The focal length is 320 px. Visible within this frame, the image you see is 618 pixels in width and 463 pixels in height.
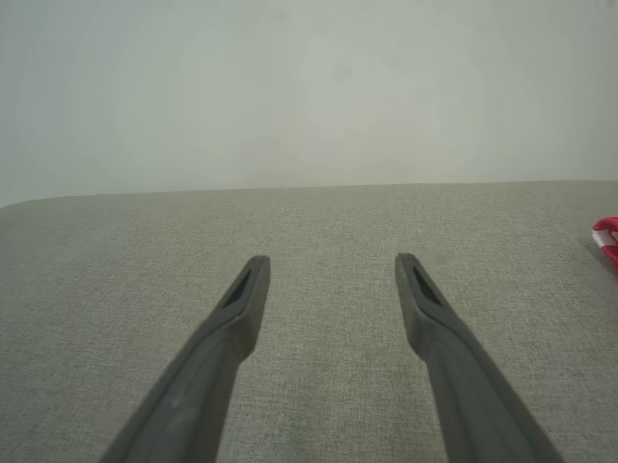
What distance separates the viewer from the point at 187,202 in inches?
16.99

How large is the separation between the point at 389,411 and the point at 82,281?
0.279m

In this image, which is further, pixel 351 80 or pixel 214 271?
pixel 351 80

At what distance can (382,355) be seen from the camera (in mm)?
183

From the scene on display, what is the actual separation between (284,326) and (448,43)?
1.551 ft

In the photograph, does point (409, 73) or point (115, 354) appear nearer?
point (115, 354)

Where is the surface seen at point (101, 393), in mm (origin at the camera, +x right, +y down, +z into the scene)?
(-127, 99, 194)

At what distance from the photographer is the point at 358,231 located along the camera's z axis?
0.301 m

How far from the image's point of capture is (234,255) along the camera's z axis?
0.958 ft

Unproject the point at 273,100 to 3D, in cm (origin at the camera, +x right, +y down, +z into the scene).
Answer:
(-5.8, -22.0, 55.4)

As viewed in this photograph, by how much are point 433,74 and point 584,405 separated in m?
0.478

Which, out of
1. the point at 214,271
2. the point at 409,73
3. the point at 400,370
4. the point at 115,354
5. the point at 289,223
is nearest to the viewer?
the point at 400,370

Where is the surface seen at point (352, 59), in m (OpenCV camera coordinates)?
(0.068, -0.266, 0.497)

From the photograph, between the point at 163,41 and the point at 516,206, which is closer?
the point at 516,206

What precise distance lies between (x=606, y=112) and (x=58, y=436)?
72.2 centimetres

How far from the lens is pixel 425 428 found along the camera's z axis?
0.477 ft

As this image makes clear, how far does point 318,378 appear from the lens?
6.99 inches

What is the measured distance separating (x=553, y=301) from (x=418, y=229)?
126 millimetres

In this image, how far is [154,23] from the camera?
0.541 meters

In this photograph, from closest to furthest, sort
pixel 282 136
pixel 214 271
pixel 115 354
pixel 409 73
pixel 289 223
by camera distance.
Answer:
pixel 115 354
pixel 214 271
pixel 289 223
pixel 409 73
pixel 282 136

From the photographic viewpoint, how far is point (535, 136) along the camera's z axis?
0.479 meters

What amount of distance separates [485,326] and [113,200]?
49.1cm

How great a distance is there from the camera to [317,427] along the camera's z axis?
15.6 centimetres
